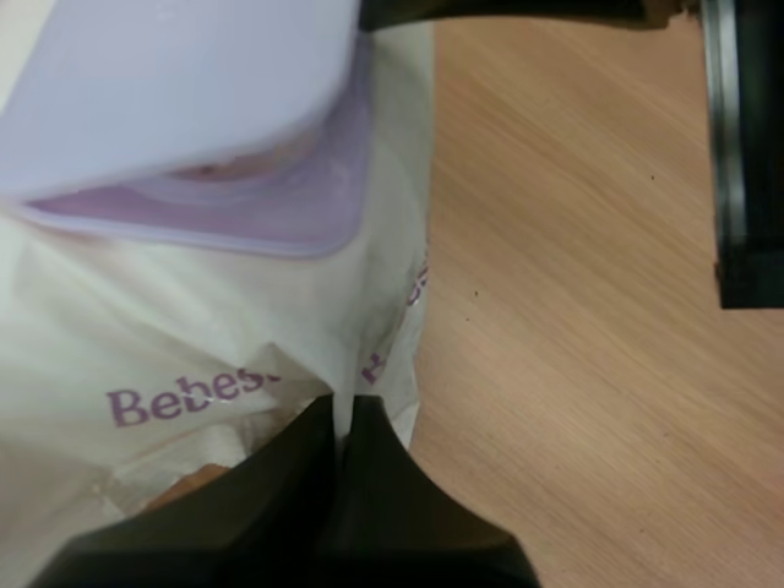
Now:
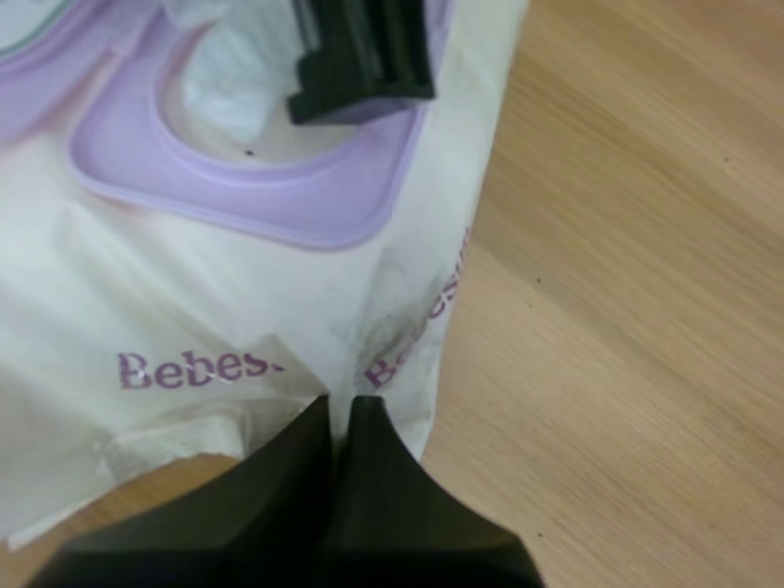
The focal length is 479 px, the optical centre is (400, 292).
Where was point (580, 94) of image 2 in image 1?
[516, 113]
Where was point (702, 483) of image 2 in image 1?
[632, 488]
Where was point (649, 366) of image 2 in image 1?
[582, 377]
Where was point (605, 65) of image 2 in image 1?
[541, 85]
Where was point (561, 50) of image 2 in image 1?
[499, 70]
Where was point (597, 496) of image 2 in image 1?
[532, 507]
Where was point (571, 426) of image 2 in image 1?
[507, 438]
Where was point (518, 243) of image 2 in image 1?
[456, 257]
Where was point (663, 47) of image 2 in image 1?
[594, 70]
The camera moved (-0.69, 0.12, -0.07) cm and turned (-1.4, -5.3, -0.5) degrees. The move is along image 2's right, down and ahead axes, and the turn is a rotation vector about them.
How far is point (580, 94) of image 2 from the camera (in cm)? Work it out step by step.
Match in image 1: (516, 113)
Lens distortion: small
With the camera's turn undone = (516, 113) rotated by (1.4, 5.3, 0.5) degrees = (567, 96)
Parallax in x = 567 - 580 = -13 px
Pixels from centre = 567 - 400 = 167 px
Depth = (focal length * move right - pixels from centre * move ahead) / parallax = (479 * (-0.69) - 167 * (-0.07)) / (-13) = (-330.51 - (-11.69)) / (-13) = -318.82 / (-13) = 24.5 cm
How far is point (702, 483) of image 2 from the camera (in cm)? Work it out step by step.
Match in image 1: (632, 488)
Lens distortion: small
With the camera's turn undone = (632, 488) rotated by (1.4, 5.3, 0.5) degrees = (685, 486)
Parallax in x = 685 - 702 = -17 px
Pixels from centre = 685 - 400 = 285 px
Depth = (focal length * move right - pixels from centre * move ahead) / parallax = (479 * (-0.69) - 285 * (-0.07)) / (-17) = (-330.51 - (-19.95)) / (-17) = -310.56 / (-17) = 18.3 cm
